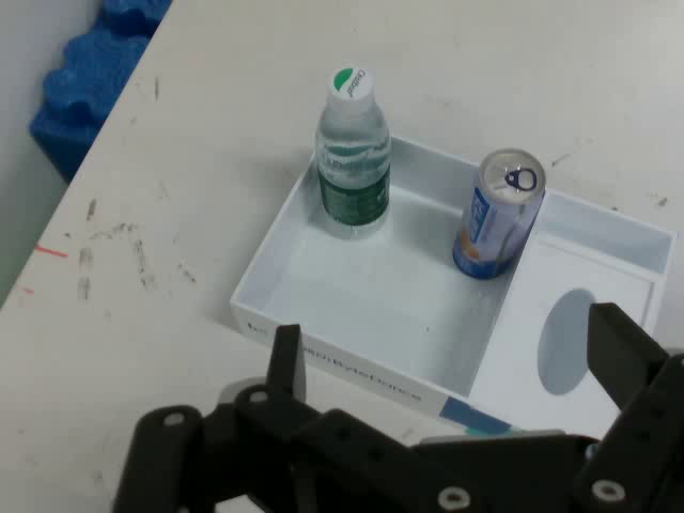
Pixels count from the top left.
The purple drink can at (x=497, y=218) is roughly 5.2 cm across.
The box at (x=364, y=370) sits 50.0 cm from the camera.
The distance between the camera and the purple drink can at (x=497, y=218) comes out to 48.0 cm.
